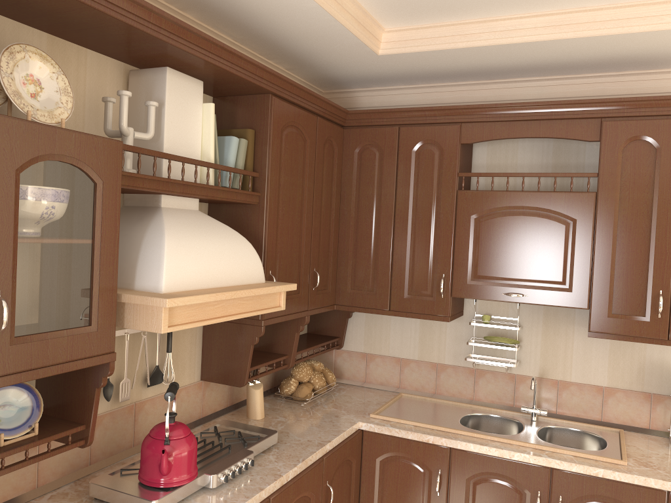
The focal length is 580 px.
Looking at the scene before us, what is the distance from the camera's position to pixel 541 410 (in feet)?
9.04

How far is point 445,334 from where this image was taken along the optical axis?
122 inches

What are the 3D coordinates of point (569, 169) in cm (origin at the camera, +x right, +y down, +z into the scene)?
(114, -40, 283)

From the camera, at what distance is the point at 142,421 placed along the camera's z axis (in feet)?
7.19

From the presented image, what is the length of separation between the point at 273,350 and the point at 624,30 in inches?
79.2

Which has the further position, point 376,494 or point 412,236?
point 412,236

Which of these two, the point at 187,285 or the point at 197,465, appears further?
the point at 197,465

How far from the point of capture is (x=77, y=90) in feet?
6.08

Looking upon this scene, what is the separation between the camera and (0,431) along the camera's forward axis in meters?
1.50

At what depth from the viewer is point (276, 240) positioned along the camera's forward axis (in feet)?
8.02

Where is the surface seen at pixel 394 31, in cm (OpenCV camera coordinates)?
(26, -97, 256)

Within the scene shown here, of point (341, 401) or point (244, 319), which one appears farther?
point (341, 401)

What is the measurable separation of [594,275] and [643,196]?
386 mm

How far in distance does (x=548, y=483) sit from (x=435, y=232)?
3.89 feet

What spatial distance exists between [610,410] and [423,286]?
41.5 inches

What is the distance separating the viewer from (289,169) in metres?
2.51

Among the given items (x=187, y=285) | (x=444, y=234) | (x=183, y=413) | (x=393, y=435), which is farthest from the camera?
(x=444, y=234)

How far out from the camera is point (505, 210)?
2.67 meters

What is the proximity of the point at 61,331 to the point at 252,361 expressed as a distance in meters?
1.20

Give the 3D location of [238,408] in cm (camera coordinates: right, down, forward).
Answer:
(-46, 74, 274)

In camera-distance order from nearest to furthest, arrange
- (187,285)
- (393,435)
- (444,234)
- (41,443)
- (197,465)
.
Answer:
(41,443) < (187,285) < (197,465) < (393,435) < (444,234)

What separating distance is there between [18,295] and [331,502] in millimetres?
1485

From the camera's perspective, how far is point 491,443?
2.45 meters
